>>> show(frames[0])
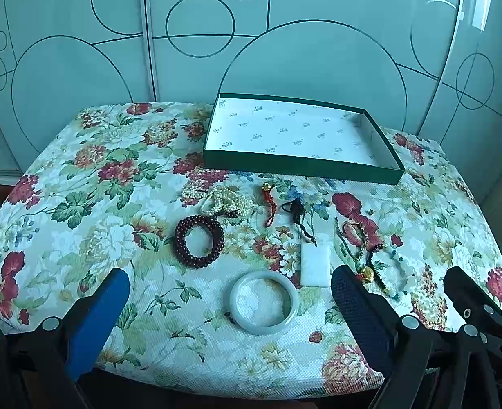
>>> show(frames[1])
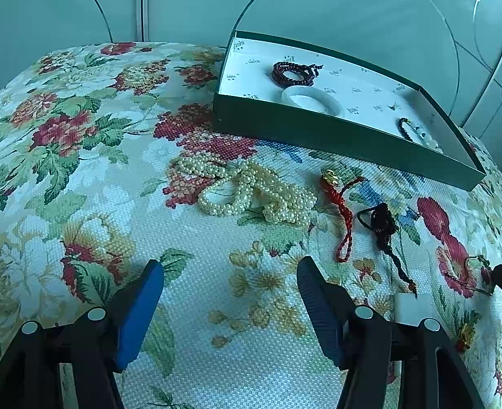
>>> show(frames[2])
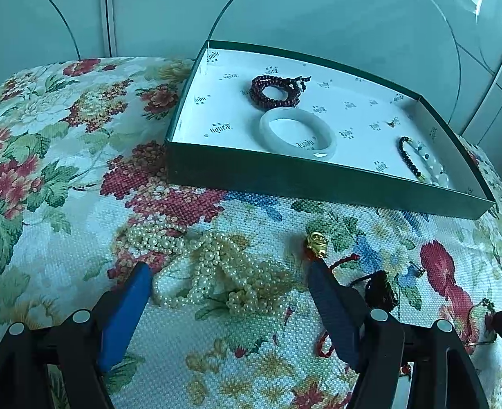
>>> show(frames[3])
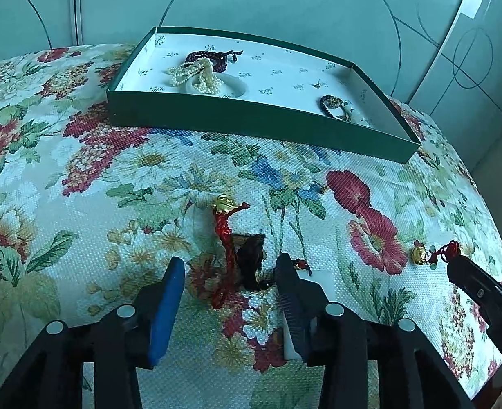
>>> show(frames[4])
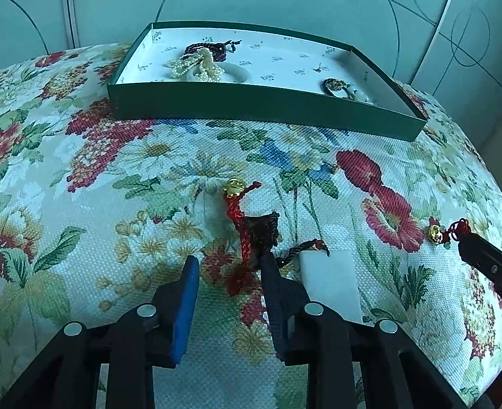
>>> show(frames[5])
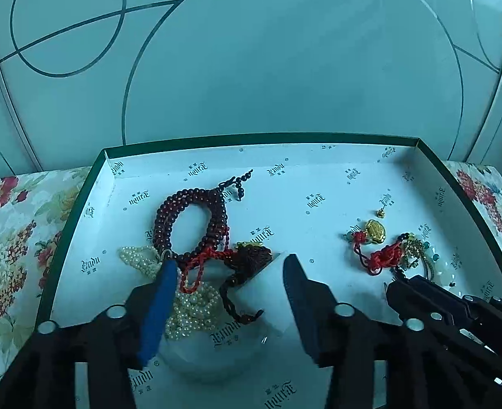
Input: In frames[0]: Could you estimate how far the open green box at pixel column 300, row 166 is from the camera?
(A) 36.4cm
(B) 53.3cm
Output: A
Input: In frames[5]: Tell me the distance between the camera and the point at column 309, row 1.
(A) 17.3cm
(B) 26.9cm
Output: A
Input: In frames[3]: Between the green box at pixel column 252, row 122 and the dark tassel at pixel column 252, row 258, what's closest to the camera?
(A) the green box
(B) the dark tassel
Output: B
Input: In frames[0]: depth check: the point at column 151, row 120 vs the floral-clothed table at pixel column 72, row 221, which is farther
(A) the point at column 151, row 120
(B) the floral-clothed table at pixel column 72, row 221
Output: A
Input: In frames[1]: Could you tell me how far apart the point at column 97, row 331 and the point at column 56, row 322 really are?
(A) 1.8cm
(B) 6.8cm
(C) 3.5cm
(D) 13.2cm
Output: B
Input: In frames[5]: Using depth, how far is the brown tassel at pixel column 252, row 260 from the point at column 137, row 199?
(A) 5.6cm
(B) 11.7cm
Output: B
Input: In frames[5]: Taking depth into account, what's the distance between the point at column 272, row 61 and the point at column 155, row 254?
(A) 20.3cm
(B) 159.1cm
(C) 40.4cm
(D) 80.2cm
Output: A
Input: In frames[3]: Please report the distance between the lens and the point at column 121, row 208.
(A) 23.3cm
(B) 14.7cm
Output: B
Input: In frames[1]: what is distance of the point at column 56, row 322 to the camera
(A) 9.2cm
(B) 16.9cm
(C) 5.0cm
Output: A
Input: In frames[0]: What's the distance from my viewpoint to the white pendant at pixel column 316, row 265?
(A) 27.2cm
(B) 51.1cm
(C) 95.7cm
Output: A
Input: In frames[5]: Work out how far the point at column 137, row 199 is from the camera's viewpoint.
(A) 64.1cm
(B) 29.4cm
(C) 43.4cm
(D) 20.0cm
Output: D
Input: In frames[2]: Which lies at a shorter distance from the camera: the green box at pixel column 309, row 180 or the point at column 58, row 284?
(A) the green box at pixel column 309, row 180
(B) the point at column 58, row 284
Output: B
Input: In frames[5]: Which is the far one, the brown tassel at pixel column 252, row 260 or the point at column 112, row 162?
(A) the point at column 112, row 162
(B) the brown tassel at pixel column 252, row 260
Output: A
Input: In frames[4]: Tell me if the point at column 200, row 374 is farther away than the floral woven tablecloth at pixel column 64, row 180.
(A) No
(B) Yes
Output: A
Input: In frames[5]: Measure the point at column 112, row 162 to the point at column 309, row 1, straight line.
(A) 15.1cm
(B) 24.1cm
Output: B
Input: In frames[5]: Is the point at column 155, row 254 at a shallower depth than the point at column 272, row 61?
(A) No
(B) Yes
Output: B
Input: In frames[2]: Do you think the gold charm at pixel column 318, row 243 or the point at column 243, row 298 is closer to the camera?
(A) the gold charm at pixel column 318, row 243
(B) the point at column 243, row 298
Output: B
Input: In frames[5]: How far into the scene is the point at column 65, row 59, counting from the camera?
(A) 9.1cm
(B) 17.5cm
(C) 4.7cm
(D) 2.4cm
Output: B
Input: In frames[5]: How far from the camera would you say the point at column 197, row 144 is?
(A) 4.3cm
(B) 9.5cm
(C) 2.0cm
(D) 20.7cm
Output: D
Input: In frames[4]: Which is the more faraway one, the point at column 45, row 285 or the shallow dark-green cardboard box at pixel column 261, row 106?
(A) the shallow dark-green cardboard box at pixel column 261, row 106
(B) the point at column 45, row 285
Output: A
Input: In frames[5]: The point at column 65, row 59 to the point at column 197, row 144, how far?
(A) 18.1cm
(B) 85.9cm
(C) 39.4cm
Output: A
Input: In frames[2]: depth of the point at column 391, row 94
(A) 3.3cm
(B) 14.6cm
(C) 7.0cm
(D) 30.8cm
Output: D
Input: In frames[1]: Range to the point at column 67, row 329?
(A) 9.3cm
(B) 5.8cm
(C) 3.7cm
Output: B
